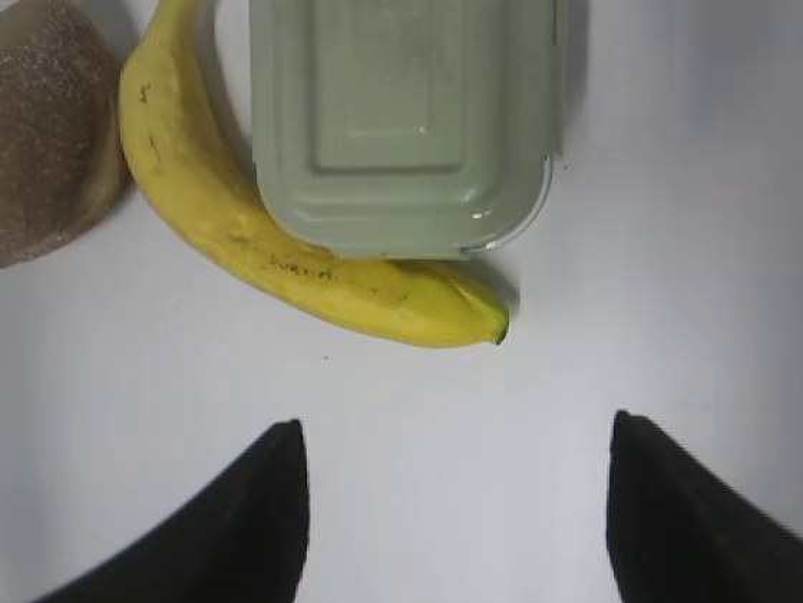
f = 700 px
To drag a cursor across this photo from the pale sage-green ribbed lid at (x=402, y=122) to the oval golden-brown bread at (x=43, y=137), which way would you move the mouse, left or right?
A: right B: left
B: left
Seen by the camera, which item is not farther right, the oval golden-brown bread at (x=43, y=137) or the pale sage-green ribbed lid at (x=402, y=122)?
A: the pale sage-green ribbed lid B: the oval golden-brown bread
B: the oval golden-brown bread
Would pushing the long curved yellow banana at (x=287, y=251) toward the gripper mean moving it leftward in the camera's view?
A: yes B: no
B: no
